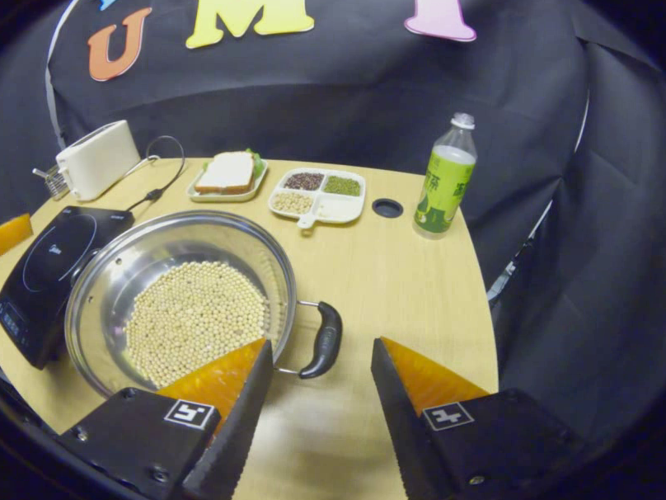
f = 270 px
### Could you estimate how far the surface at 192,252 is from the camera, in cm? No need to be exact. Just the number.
32

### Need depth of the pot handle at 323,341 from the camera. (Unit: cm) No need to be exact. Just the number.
20

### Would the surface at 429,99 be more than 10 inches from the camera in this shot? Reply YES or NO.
YES

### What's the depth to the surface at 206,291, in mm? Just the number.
309

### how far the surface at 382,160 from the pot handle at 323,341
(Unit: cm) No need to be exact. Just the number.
59

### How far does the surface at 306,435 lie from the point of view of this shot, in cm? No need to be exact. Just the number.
19

